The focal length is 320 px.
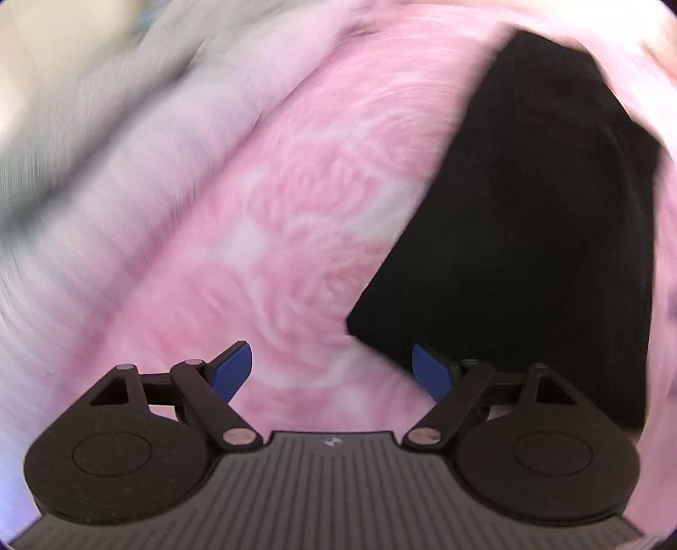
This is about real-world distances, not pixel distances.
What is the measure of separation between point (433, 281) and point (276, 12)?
1.785ft

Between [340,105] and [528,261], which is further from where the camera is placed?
[340,105]

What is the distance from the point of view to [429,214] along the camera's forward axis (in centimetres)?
21.9

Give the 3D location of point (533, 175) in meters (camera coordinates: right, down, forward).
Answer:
(0.163, -0.083, 0.211)

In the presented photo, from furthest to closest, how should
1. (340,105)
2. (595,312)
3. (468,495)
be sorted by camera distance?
(340,105) > (595,312) > (468,495)

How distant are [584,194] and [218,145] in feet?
1.174

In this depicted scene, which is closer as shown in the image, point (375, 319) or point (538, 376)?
point (538, 376)

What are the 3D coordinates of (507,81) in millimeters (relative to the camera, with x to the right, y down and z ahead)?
(208, -235, 282)

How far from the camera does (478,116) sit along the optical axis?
0.265 meters

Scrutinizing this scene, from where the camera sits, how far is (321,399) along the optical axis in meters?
0.184

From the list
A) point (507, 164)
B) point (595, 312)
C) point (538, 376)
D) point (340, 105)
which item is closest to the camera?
point (538, 376)

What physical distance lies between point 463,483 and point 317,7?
61.1cm

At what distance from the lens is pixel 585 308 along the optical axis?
15.3 centimetres

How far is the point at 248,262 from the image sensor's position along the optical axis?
0.834 ft

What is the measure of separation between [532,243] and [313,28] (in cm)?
46.6

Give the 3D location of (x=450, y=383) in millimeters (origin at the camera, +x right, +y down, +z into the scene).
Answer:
(40, 37, 99)

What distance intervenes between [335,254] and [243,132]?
8.40 inches

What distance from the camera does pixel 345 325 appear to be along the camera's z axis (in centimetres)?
20.6

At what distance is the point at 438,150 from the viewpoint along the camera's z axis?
28.5cm

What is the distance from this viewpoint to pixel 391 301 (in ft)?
0.646

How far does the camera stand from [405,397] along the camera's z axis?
0.173m

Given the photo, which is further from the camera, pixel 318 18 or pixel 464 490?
pixel 318 18

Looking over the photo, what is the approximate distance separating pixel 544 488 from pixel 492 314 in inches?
5.77
